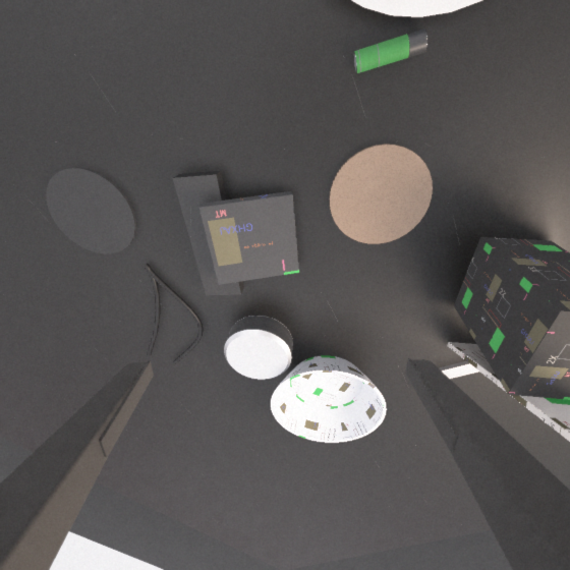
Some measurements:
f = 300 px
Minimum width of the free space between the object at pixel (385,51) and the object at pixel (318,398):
29.1 cm
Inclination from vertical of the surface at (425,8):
83 degrees
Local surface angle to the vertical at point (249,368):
90 degrees
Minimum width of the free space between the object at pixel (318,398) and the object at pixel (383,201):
15.2 cm
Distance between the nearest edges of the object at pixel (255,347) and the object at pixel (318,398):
0.7 cm
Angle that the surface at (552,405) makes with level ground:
66 degrees
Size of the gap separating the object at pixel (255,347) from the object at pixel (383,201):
13.8 cm
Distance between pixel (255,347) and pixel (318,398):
15.1 cm
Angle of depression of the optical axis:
57 degrees
